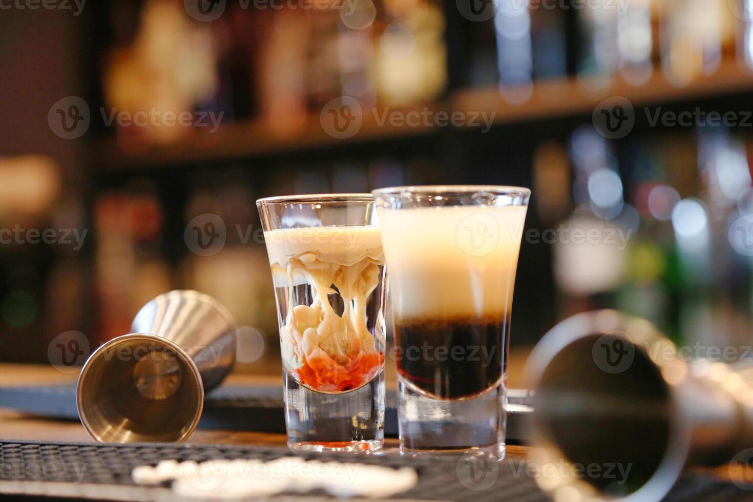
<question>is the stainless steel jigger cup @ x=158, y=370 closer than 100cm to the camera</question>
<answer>yes</answer>
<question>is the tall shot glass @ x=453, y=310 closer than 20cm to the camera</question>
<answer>no</answer>
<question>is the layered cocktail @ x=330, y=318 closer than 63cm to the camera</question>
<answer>yes</answer>
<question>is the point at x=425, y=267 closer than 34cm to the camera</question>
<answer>no</answer>
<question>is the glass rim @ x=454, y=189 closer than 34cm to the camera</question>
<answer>no</answer>
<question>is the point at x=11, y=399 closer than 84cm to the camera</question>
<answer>yes</answer>
